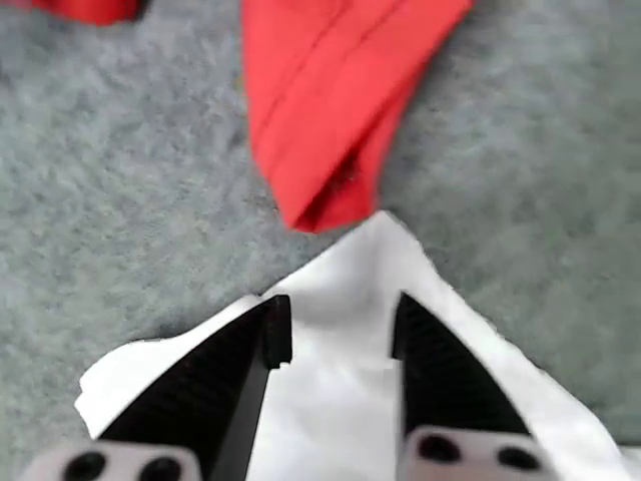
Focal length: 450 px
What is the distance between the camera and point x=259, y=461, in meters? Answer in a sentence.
From the viewpoint of this photo, point x=259, y=461 is 0.202 m away.

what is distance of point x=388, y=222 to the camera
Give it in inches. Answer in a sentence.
The camera is separated from point x=388, y=222 by 5.4 in.

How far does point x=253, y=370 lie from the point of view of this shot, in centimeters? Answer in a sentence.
From where the picture was taken, point x=253, y=370 is about 10.4 cm away.

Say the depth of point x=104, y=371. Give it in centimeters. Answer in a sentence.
The range from the camera to point x=104, y=371 is 18.0 cm.

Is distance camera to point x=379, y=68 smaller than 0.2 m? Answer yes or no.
Yes

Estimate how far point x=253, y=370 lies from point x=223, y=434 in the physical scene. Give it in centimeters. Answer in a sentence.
Point x=253, y=370 lies at a distance from point x=223, y=434 of about 2.4 cm.

